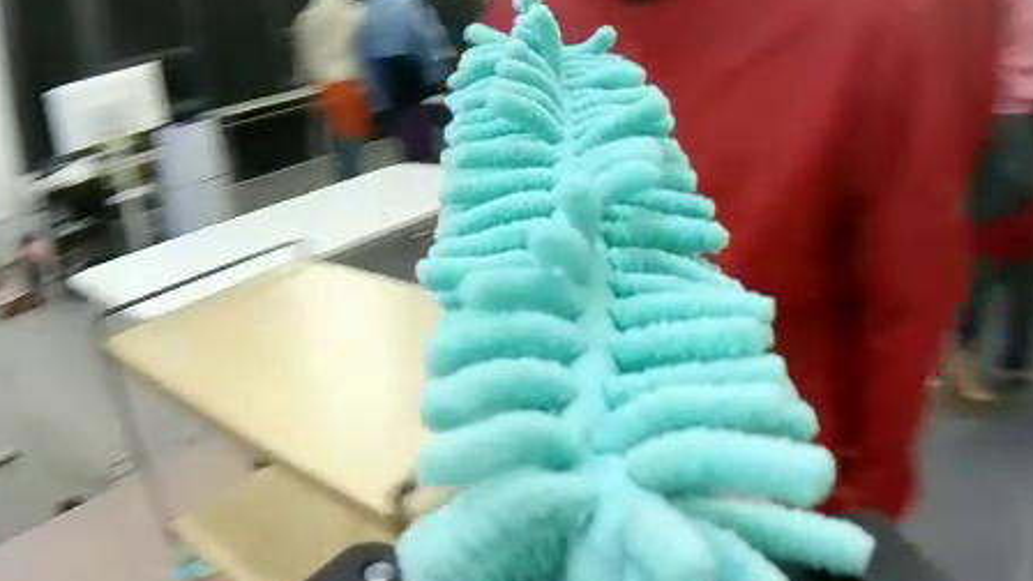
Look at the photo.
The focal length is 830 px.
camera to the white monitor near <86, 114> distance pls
Around 439.7 cm
